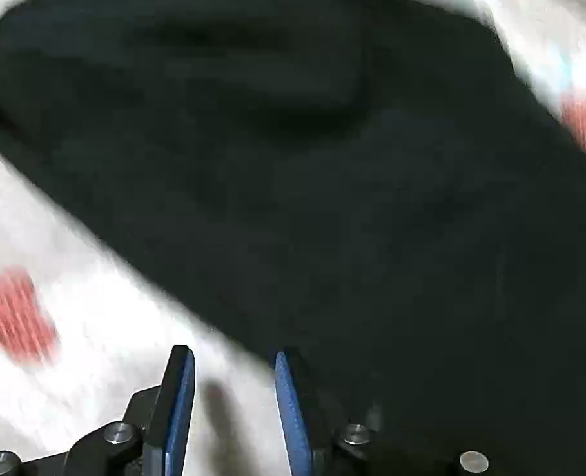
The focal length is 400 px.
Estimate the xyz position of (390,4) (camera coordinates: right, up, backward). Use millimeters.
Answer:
(57, 125, -184)

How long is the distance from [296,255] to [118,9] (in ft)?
0.514

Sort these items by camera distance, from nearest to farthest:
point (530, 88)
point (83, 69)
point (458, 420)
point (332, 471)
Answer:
point (332, 471)
point (458, 420)
point (83, 69)
point (530, 88)

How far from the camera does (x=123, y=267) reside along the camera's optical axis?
15.2 cm

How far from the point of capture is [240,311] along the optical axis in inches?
5.76

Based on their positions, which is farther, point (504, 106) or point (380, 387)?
point (504, 106)

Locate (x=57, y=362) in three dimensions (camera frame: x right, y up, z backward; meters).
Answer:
(-0.098, -0.053, -0.140)

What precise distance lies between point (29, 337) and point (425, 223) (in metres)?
0.176

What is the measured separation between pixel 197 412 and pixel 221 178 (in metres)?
0.094

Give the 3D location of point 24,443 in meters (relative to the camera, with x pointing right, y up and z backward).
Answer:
(-0.117, -0.093, -0.129)

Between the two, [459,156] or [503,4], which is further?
[503,4]

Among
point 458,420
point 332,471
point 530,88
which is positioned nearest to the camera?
point 332,471

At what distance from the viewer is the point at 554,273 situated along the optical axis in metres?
0.154

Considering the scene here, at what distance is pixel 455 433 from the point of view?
0.439 ft

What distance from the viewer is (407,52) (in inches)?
7.01

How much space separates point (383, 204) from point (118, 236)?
4.30 inches

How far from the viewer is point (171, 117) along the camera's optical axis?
0.536 feet

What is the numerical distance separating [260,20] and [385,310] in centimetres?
14.5

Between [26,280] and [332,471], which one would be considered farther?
[26,280]

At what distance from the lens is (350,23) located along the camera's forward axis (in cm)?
17.8

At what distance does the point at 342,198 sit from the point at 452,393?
90mm

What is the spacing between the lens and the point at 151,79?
166 millimetres

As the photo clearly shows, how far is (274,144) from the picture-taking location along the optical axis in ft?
0.534
